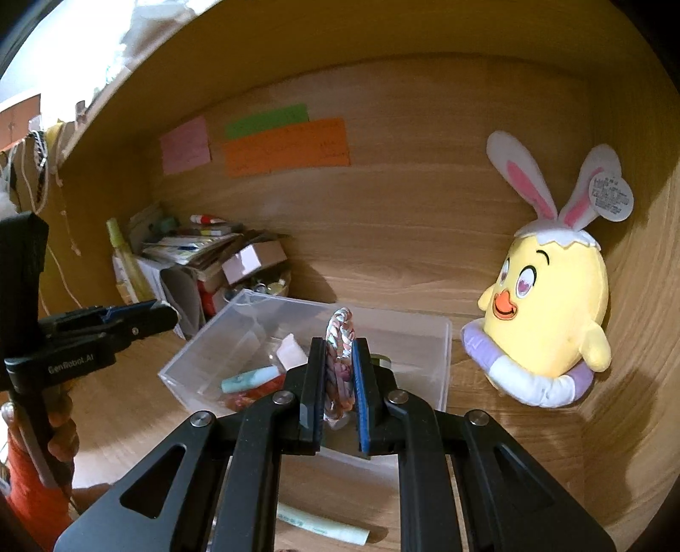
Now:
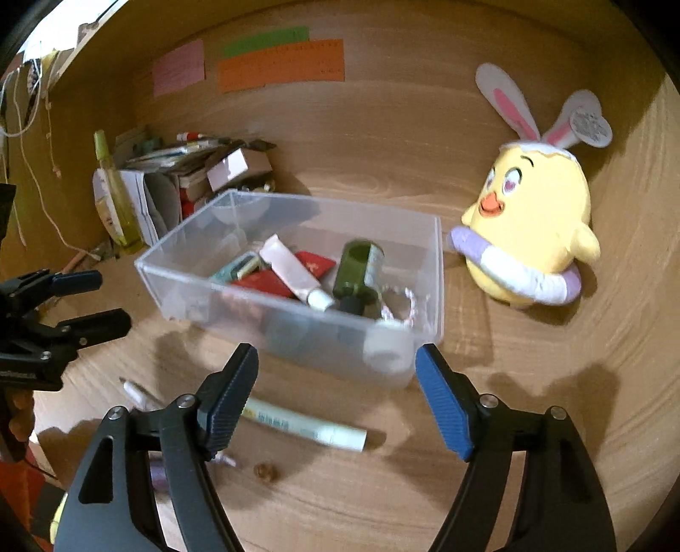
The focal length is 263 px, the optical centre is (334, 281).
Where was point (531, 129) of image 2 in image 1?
[547, 206]
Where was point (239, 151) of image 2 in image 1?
[251, 247]
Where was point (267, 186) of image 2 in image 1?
[282, 280]
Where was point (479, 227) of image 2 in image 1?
[492, 329]
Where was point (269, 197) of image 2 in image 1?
[283, 300]
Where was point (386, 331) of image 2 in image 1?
[384, 468]
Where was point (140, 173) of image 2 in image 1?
[156, 268]
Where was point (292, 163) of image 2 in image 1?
[306, 251]
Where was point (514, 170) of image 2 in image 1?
[529, 268]
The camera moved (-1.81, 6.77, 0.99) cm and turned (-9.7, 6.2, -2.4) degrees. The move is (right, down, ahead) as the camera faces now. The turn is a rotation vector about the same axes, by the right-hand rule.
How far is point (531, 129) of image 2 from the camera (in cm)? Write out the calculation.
Same point in image 1: (547, 206)
Lens distortion: too large to triangulate
Depth by eye: about 19.3 cm
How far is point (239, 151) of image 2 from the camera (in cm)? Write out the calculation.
Same point in image 1: (251, 247)
Lens distortion: too large to triangulate
Depth by eye: about 31.0 cm
